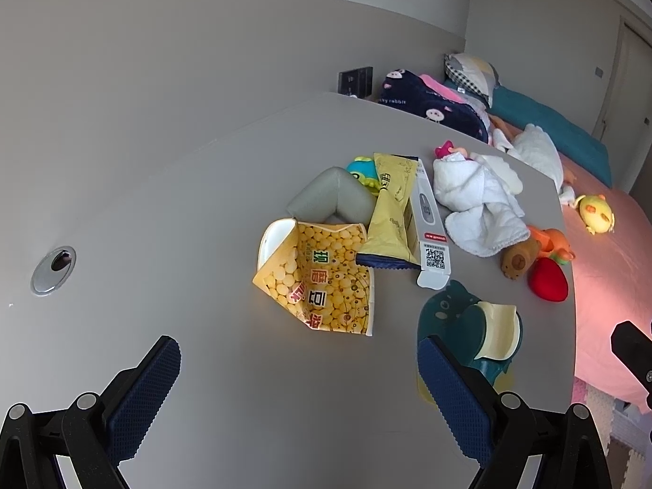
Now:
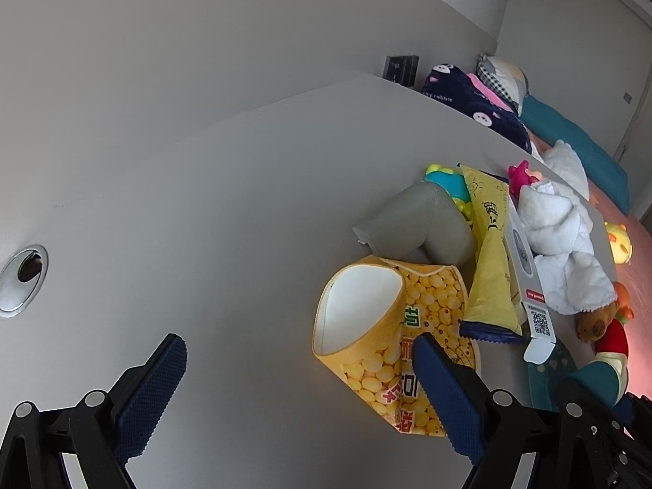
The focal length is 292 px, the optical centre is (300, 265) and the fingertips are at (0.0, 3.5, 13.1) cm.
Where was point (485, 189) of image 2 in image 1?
[385, 166]
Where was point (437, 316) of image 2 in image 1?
[343, 255]
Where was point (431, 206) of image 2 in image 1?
[336, 182]
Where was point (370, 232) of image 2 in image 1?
[295, 208]
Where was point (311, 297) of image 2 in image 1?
[257, 252]
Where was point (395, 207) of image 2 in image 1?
[311, 188]
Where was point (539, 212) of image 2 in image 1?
[447, 177]
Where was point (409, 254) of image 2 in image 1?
[326, 219]
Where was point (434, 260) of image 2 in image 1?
[347, 221]
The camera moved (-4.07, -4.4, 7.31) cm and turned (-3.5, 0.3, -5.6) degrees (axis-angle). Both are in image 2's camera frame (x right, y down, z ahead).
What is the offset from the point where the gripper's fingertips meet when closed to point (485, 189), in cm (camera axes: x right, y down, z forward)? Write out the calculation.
Match in image 1: (385, 166)
Lens distortion: too large to triangulate
Estimated depth ≈ 16.2 cm
Right of the camera ≈ 12.5 cm
Down from the camera ≈ -5.1 cm
From the fingertips = (right, down, depth) - fingertips = (12.5, -5.1, 16.2) - (0.0, 3.5, 13.1) = (12.5, -8.6, 3.1) cm
If I closed now, would that point be between the fingertips? no
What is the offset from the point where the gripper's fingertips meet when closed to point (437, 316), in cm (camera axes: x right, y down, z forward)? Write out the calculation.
Match in image 1: (343, 255)
Lens distortion: too large to triangulate
Estimated depth ≈ 14.0 cm
Right of the camera ≈ 7.2 cm
Down from the camera ≈ 2.7 cm
From the fingertips = (right, down, depth) - fingertips = (7.2, 2.7, 14.0) - (0.0, 3.5, 13.1) = (7.2, -0.8, 0.9) cm
If I closed now, would that point be between the fingertips? no
